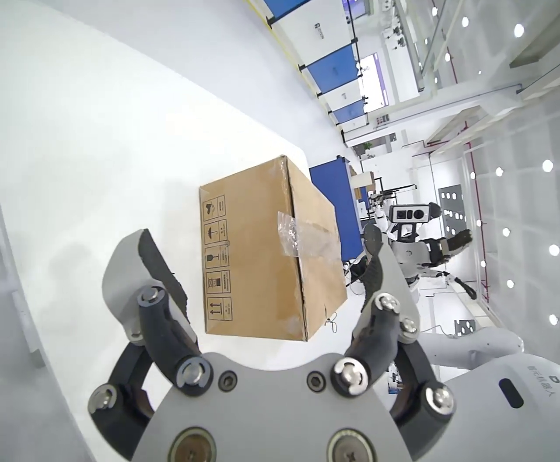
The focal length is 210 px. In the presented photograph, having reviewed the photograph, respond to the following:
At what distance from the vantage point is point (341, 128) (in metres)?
5.727

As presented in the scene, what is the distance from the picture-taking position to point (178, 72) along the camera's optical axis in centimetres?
126.9

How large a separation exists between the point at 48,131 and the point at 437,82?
8017 mm

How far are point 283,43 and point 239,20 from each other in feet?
5.535

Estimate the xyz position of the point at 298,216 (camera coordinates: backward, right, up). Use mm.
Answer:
(-288, 37, 26)

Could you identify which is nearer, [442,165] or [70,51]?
[70,51]

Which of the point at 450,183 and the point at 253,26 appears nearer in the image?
the point at 253,26

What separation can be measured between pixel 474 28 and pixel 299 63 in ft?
14.414

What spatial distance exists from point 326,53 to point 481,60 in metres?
3.771

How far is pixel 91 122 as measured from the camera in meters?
0.219

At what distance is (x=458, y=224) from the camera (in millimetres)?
5925

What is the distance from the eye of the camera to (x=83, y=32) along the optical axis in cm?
21.4

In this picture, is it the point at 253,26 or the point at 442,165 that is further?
the point at 442,165

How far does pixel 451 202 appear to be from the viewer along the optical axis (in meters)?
5.943

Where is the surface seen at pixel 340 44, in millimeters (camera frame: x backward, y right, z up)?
(-3584, 1242, 3456)

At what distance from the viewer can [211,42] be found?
5.299 ft

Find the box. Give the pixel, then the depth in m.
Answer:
[262, 257], 0.284 m

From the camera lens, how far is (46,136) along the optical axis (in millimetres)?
181
